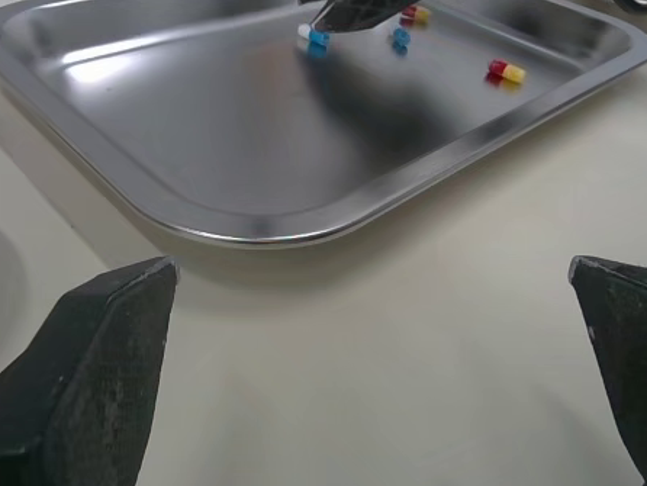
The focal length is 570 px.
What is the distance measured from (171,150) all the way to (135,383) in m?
0.14

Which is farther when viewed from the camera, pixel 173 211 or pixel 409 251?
pixel 409 251

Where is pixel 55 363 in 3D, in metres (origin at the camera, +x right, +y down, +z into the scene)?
(-0.030, 0.013, 0.065)

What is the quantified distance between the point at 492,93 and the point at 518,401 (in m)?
0.18

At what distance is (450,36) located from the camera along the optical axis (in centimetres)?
33.7

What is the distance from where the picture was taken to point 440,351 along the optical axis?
154 millimetres

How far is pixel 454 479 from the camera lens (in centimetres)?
12.8

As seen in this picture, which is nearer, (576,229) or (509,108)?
(576,229)

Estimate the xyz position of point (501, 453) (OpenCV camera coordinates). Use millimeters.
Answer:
(41, 48, 133)

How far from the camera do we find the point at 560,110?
0.773ft

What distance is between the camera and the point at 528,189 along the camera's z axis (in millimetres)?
217

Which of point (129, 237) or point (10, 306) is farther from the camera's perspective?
point (129, 237)

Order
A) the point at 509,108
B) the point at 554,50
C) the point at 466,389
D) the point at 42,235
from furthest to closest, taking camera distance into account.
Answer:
1. the point at 554,50
2. the point at 509,108
3. the point at 42,235
4. the point at 466,389

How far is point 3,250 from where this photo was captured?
6.50 inches

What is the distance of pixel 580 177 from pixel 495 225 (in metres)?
0.06

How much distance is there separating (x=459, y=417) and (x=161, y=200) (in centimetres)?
9.5

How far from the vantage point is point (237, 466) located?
0.12 meters

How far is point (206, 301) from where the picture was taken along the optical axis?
158 millimetres

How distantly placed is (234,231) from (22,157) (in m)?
0.10

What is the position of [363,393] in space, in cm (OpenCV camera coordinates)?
(1.0, 3.7, 14.2)

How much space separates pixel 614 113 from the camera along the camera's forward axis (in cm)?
27.6

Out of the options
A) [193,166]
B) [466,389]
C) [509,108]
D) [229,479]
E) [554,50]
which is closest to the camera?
[229,479]

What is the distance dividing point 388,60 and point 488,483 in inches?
9.03
